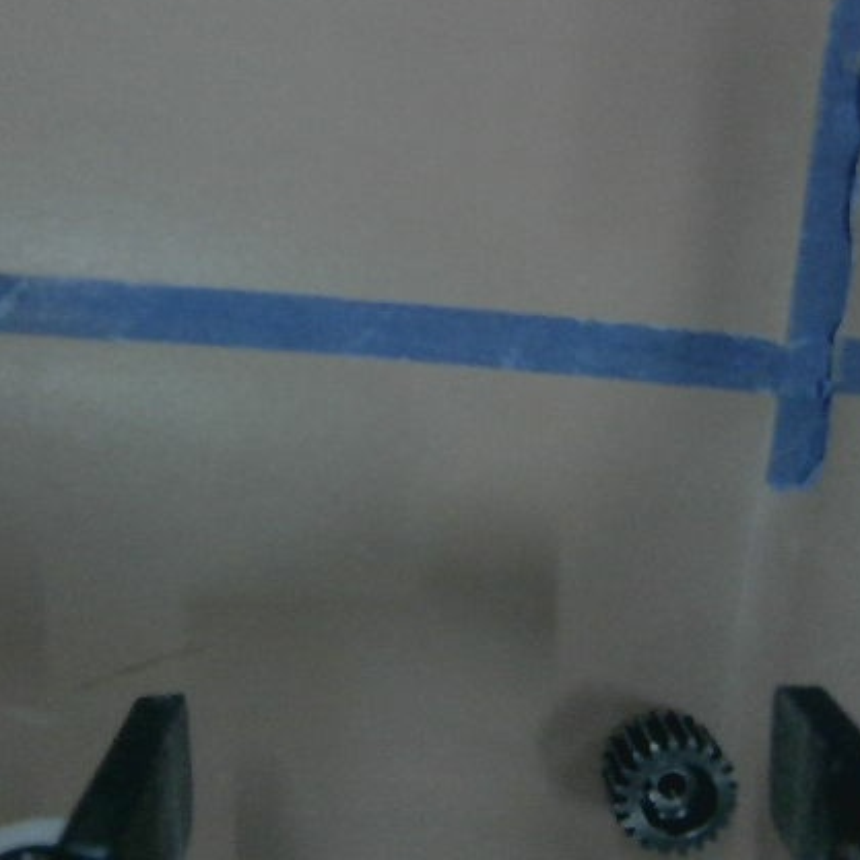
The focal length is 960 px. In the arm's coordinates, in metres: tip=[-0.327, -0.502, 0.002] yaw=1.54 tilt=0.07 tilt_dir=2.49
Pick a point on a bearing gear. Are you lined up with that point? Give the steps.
Bearing gear: at (671, 782)
Where the gripper would land: (467, 686)
Offset right in the picture ~ 0.036 m
Offset up in the picture ~ -0.019 m
Picture right, in the arm's axes = (cos(yaw), sin(yaw)) = (cos(1.54), sin(1.54)) = (0.031, 1.000)
Picture up, in the arm's axes = (-sin(yaw), cos(yaw)) = (-1.000, 0.031)
Move = offset right * picture right + offset up * picture up = 0.036 * (0.031, 1.000) + (-0.019) * (-1.000, 0.031) = (0.020, 0.035) m
Goal = tip + move = (-0.327, -0.502) + (0.020, 0.035) = (-0.307, -0.467) m
Length of the move = sqrt(0.020**2 + 0.035**2) = 0.040 m
Lined up (within 0.02 m)? 0.040 >= 0.02, so no
